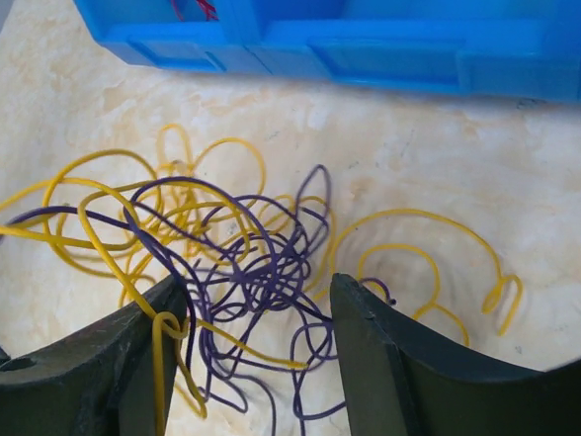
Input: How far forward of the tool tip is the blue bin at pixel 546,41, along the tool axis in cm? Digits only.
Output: 5.8
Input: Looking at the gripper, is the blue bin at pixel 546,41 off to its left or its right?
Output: right
